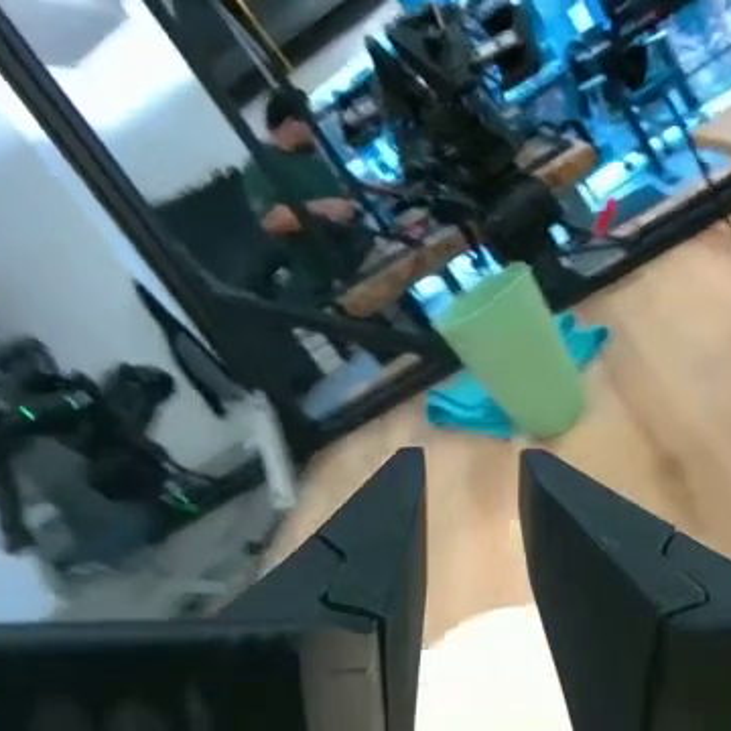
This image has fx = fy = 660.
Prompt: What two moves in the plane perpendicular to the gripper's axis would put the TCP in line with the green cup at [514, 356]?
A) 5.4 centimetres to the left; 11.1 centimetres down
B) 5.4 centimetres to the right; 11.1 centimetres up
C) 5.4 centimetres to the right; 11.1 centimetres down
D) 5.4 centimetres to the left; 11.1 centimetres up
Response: C

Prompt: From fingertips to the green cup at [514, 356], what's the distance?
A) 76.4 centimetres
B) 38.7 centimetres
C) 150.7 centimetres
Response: B

